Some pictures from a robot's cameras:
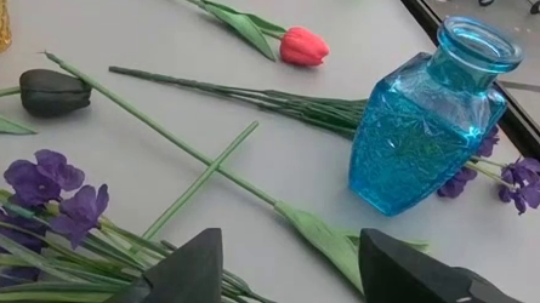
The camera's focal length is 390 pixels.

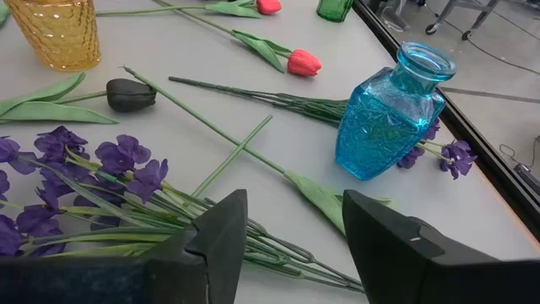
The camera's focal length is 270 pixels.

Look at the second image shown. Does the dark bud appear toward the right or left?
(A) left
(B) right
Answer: A
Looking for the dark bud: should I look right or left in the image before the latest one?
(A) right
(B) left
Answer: B
